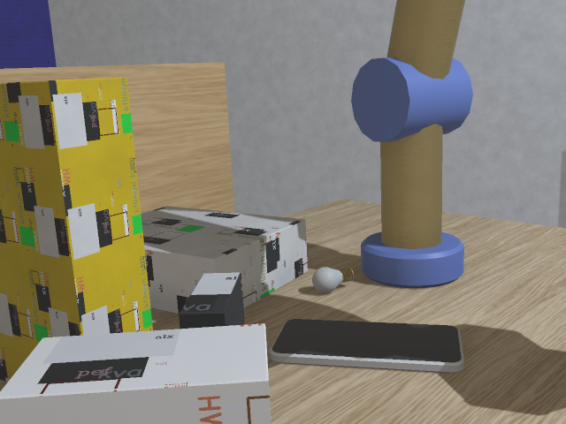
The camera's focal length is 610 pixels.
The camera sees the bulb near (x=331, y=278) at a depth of 0.59 meters.
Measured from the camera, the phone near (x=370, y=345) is 0.47 meters away.
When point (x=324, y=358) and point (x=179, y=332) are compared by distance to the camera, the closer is point (x=179, y=332).
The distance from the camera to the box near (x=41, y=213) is 0.38 meters.
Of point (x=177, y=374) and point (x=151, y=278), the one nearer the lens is point (x=177, y=374).
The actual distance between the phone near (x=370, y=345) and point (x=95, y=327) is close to 0.20 meters.
